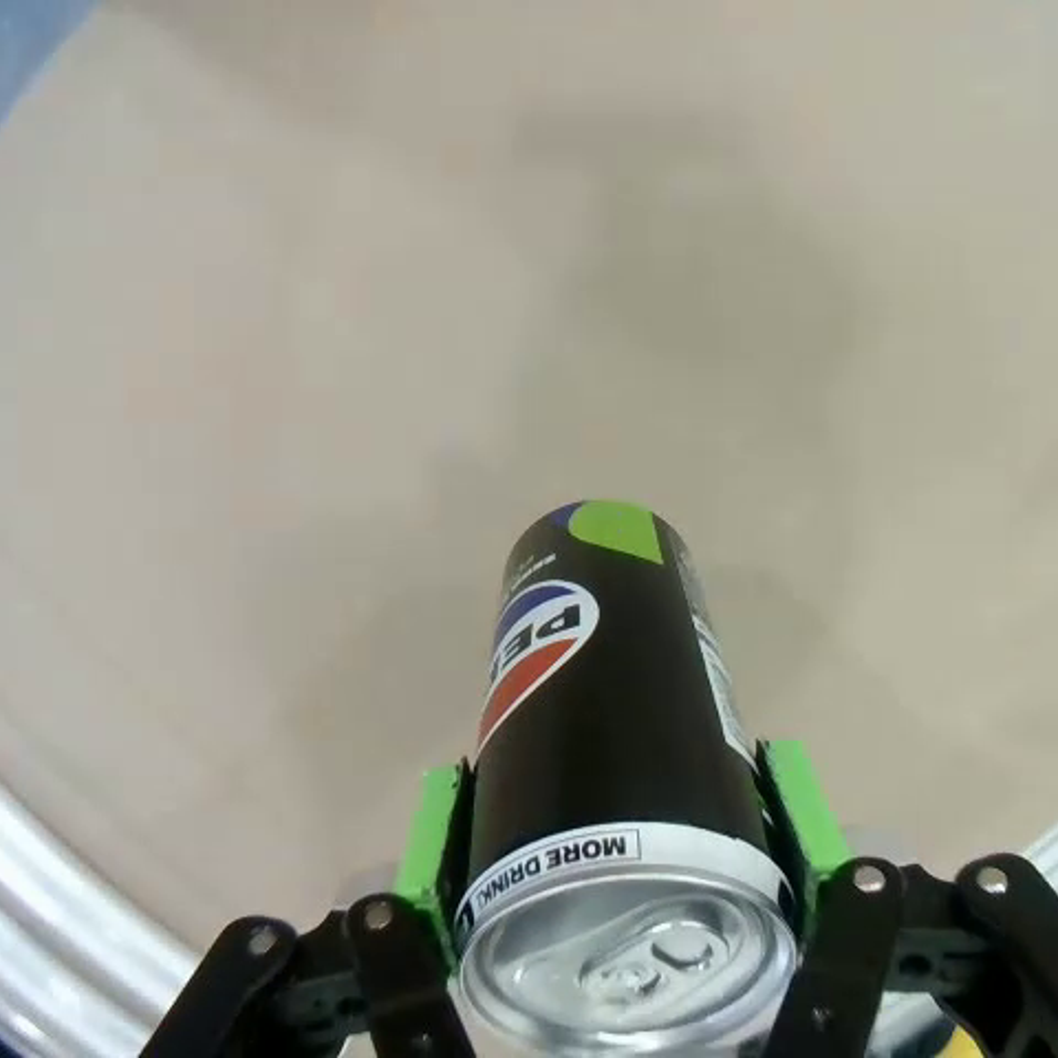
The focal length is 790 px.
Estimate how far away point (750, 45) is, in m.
0.24
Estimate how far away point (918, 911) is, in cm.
9.9
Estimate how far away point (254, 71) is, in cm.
24.0
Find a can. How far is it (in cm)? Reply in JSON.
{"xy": [629, 898], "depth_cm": 10.2}
